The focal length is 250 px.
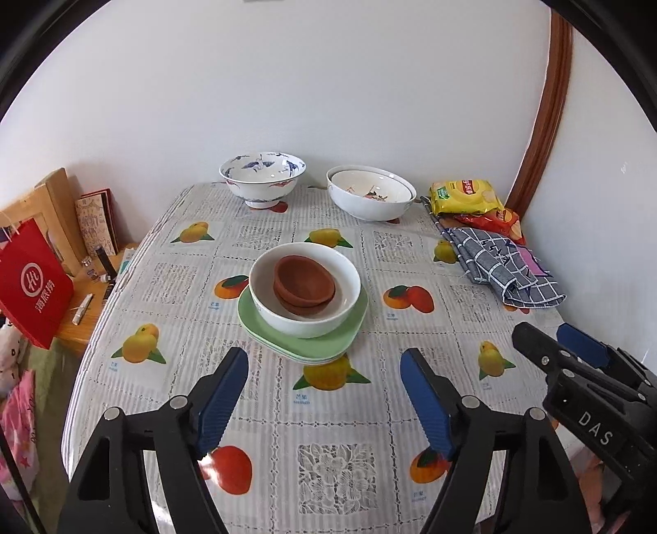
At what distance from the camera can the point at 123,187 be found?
1.728 ft

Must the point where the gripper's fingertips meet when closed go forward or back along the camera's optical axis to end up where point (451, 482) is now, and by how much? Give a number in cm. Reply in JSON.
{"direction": "back", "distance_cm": 8.6}

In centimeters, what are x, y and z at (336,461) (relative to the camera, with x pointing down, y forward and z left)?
(17.3, 20.8, -1.2)

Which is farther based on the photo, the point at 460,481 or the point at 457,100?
the point at 457,100

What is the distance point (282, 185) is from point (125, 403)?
0.430 metres

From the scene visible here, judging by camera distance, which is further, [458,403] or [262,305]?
[262,305]

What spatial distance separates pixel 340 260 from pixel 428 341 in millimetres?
165

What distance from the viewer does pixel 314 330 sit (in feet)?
0.833

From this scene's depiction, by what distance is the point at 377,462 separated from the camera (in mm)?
210

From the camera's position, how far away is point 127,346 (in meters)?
0.253

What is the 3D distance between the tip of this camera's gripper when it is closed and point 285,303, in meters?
0.146

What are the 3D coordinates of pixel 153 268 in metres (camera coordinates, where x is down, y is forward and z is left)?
(-0.029, 0.350, 0.283)

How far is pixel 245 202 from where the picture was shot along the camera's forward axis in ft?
1.682

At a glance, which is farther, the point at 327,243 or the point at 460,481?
the point at 327,243

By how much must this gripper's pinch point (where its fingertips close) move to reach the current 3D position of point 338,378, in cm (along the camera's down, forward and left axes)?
(7.0, 14.4, -1.6)

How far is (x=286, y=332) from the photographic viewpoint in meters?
0.257

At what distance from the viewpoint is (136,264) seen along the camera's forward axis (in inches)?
13.91

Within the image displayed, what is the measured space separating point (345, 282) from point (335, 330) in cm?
5.8

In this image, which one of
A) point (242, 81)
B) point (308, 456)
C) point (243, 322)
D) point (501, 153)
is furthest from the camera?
point (501, 153)

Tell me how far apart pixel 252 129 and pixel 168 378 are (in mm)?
543

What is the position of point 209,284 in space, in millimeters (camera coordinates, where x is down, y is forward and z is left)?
(-3, 346, 169)

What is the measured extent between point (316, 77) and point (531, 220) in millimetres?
738

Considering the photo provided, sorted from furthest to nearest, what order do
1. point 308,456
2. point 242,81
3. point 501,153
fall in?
1. point 501,153
2. point 242,81
3. point 308,456

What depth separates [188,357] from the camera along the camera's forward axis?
0.866 ft

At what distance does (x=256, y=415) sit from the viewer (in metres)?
0.232

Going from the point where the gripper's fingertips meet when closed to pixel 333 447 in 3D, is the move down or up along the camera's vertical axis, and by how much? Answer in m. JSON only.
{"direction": "down", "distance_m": 0.128}

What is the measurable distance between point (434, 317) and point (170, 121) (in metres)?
0.717
